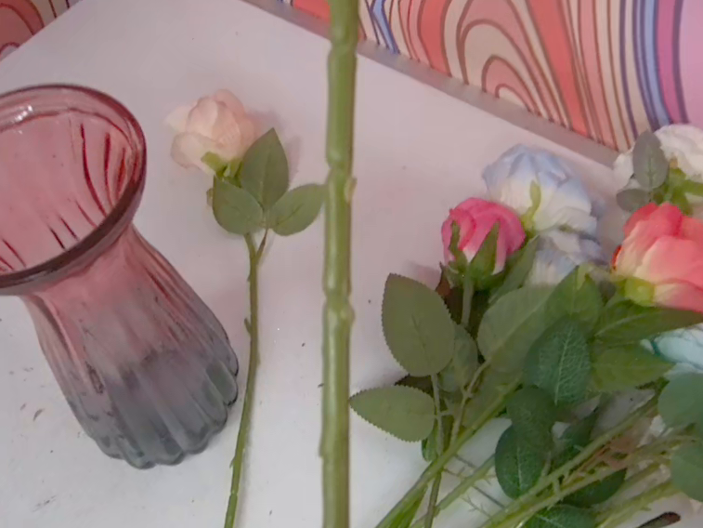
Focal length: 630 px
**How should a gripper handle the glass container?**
gently, with a light, steady grip

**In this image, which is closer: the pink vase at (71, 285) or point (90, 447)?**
The pink vase at (71, 285).

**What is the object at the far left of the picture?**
a ribbed glass vase

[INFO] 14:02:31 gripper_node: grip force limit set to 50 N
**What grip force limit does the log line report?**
50 N

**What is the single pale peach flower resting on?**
The pale peach flower is lying on a white surface.

